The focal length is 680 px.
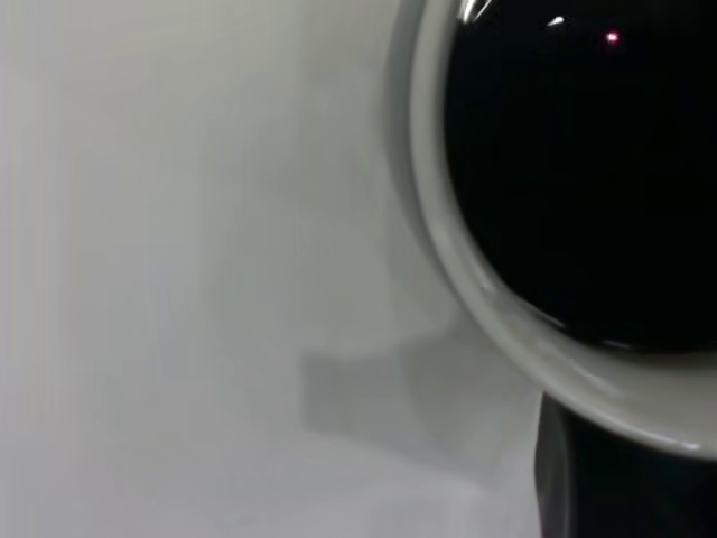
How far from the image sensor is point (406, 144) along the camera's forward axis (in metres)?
0.20

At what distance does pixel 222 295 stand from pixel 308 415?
46 millimetres

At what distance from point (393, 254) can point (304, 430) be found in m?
0.06

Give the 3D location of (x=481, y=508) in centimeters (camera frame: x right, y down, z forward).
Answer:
(3.5, 7.1, 21.1)

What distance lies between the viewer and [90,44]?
207mm

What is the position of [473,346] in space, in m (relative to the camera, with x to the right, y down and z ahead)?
(0.032, 0.021, 0.204)

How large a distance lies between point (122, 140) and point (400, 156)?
85mm

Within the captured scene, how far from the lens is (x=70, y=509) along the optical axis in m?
0.24

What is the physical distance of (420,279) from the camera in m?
0.20

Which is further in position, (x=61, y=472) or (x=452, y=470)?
(x=61, y=472)

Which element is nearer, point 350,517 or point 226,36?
point 226,36

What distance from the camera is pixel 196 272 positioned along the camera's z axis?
21.3 cm

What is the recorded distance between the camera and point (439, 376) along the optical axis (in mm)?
207

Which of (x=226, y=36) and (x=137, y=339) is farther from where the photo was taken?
(x=137, y=339)

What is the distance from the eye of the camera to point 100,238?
217mm

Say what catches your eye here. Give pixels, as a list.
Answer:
- coffee (583, 168)

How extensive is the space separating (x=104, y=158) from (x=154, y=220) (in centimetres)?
2.4

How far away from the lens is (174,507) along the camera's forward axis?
23.2 cm
